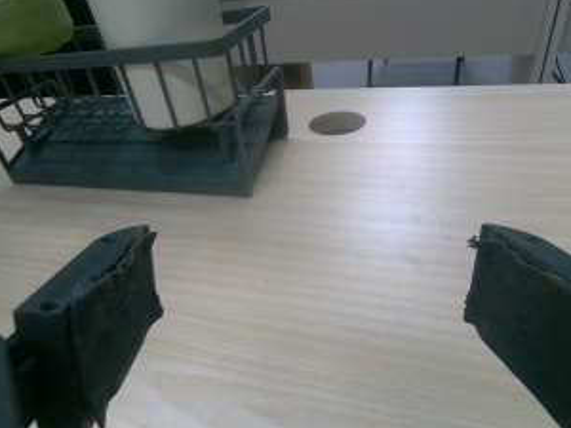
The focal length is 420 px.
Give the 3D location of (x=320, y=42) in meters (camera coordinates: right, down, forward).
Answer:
(0.129, -0.631, 1.533)

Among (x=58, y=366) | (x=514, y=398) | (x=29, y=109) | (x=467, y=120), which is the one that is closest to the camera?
(x=58, y=366)

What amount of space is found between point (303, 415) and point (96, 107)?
33.7cm

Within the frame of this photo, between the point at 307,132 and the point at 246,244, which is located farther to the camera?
the point at 307,132

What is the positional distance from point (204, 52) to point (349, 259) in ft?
0.468

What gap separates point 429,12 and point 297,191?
1.331m

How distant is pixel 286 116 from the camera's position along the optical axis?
35.2 centimetres

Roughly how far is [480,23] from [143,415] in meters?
1.526

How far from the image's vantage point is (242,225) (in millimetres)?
264

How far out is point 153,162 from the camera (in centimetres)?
31.3

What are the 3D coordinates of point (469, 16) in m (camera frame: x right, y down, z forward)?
(0.587, -0.633, 1.337)

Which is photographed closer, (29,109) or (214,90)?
(214,90)

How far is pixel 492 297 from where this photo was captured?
0.088 metres

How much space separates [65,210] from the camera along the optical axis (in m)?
0.307

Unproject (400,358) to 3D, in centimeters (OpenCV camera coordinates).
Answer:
(4.8, 6.1, 17.4)

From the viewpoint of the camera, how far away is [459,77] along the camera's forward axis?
2051 mm

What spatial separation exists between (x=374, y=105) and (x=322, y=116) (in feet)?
0.166

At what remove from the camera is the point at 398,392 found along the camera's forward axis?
0.532ft

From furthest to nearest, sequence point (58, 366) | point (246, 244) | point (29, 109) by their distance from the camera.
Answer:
1. point (29, 109)
2. point (246, 244)
3. point (58, 366)

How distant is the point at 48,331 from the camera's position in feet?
0.201

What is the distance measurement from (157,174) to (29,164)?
13.3 centimetres

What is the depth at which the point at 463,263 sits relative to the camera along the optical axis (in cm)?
21.4
